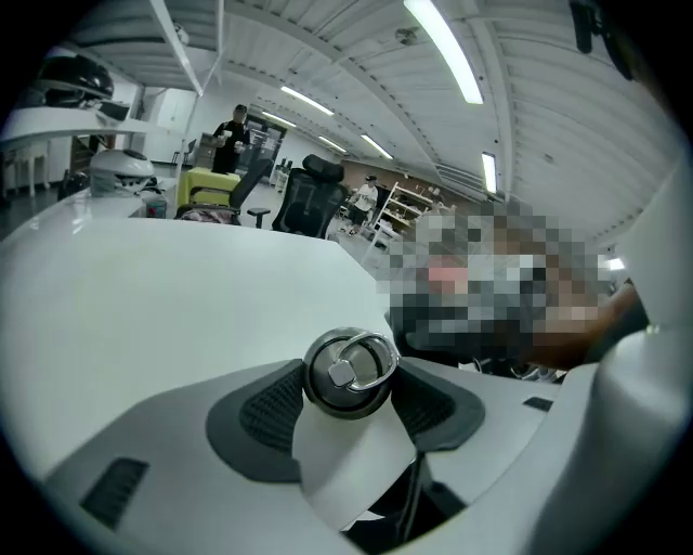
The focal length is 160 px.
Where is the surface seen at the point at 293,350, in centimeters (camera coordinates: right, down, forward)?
(-7.0, 9.6, 20.7)

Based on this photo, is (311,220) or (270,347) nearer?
(270,347)

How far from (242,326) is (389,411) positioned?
231 mm

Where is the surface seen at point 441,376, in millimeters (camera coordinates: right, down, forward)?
(49, 49, 69)

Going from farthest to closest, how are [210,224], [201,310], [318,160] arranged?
[318,160], [210,224], [201,310]

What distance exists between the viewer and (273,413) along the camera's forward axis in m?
0.070

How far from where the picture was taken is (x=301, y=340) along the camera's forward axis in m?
0.227

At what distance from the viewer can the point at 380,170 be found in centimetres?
482.3

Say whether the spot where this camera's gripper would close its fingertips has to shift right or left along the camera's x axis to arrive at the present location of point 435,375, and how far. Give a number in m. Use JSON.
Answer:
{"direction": "right", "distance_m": 0.039}

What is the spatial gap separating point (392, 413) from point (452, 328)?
0.142m

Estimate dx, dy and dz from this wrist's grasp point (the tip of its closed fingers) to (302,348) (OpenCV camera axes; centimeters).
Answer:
(-6.8, 4.2, 10.6)

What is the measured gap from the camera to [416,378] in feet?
0.254

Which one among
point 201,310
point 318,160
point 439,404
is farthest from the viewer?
point 318,160

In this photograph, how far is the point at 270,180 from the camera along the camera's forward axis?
547.9 centimetres

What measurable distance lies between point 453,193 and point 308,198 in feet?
14.318

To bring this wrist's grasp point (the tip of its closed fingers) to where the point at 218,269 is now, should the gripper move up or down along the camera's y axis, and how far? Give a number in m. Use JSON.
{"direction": "up", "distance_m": 0.074}

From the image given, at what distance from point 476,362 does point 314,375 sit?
0.685 ft

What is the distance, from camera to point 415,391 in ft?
0.255

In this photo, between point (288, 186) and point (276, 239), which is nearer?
point (276, 239)

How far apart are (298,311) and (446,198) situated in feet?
16.530

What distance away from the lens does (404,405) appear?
0.087m

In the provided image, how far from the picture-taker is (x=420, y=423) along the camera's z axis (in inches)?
2.75

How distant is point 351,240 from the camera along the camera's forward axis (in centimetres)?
391.4

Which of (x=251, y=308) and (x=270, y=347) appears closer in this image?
(x=270, y=347)

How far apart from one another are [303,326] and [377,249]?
3990 mm

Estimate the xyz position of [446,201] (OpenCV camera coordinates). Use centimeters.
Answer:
(275.0, -215.0, 376.5)

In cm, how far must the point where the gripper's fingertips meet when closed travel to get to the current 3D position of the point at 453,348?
12.0
